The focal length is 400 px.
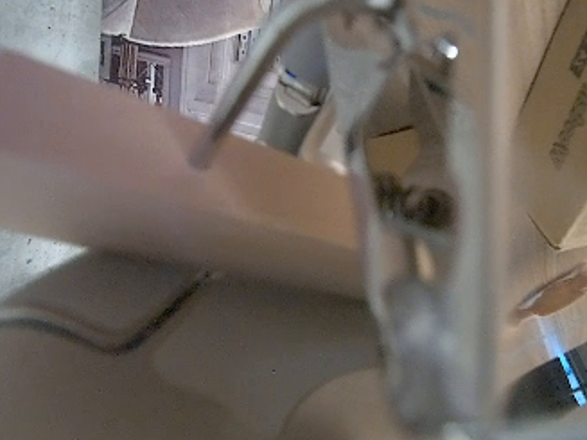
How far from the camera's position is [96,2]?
686 millimetres

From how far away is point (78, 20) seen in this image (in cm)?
69.0

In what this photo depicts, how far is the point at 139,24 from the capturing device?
59.6cm

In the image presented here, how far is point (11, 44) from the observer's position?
607 mm

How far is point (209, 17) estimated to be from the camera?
22.65 inches

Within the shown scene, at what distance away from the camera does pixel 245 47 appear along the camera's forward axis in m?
0.588

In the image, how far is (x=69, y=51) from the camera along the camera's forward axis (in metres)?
0.692

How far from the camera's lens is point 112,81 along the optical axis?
633 millimetres
